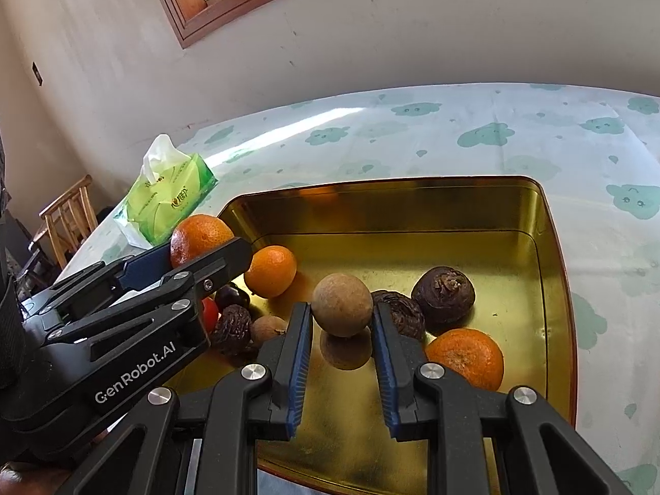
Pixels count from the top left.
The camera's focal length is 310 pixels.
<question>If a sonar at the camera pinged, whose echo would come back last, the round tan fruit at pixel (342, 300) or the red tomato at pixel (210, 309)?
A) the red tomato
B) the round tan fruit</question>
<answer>A)</answer>
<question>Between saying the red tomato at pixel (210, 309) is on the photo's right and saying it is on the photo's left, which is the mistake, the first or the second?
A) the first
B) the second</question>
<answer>A)</answer>
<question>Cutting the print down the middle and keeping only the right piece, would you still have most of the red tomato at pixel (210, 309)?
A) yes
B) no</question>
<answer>B)</answer>
